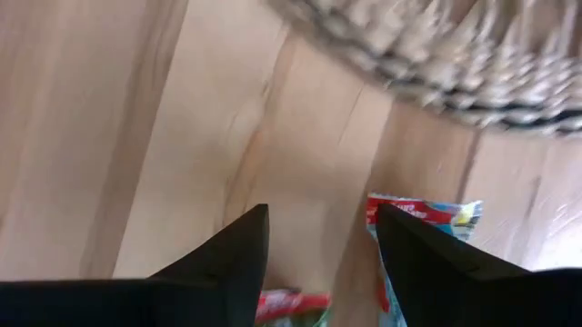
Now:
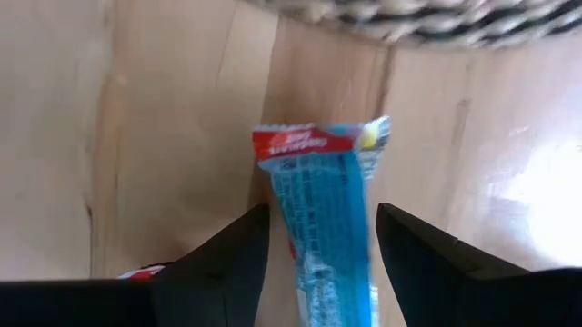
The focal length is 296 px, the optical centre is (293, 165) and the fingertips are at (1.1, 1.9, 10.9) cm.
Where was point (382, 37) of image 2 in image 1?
[475, 123]
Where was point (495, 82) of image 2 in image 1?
[566, 166]
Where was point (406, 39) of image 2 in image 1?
[493, 125]
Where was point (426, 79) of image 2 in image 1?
[507, 159]
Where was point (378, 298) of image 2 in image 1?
out of view
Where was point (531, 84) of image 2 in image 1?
out of view
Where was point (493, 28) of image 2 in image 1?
[566, 123]
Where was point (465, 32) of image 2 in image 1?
[542, 124]
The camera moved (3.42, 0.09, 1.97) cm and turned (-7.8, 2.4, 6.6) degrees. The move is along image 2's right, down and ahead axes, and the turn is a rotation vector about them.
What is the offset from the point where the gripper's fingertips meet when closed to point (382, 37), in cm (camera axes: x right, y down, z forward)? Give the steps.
Match in image 1: (475, 123)
Lens distortion: small
With the camera's turn undone = (475, 123) rotated by (7.8, -2.4, -6.6) degrees = (456, 62)
Disparity in x = 456 - 382 = 74 px
Pixels from centre = 456 - 293 = 163 px
Depth = (focal length × move right - pixels from centre × move ahead) / disparity = (296 × 3.42 - 163 × 1.97) / 74 = (1012.32 - 321.11) / 74 = 691.21 / 74 = 9.3 cm
Right of the camera = (x - centre x) × depth / focal length = (382 - 293) × 9.3 / 296 = 2.8 cm
Down from the camera = (y - centre y) × depth / focal length = (37 - 165) × 9.3 / 296 = -4.0 cm
From the fingertips = (right, down, depth) - fingertips = (2.8, -4.0, 9.3) - (1.1, 1.9, 10.9) = (1.7, -5.9, -1.6) cm
Is that point where the fingertips would close? no
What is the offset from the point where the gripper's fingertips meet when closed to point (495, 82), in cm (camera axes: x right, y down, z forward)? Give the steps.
Match in image 1: (566, 166)
Lens distortion: small
With the camera's turn undone = (566, 166) rotated by (7.8, -2.4, -6.6) degrees = (544, 96)
Disparity in x = 544 - 495 = 49 px
Pixels from centre = 544 - 293 = 251 px
Depth = (focal length × move right - pixels from centre × move ahead) / disparity = (296 × 3.42 - 251 × 1.97) / 49 = (1012.32 - 494.47) / 49 = 517.85 / 49 = 10.6 cm
Right of the camera = (x - centre x) × depth / focal length = (495 - 293) × 10.6 / 296 = 7.2 cm
Down from the camera = (y - centre y) × depth / focal length = (82 - 165) × 10.6 / 296 = -3.0 cm
From the fingertips = (right, down, depth) - fingertips = (7.2, -3.0, 10.6) - (1.1, 1.9, 10.9) = (6.1, -4.9, -0.3) cm
Is that point where the fingertips would close? no
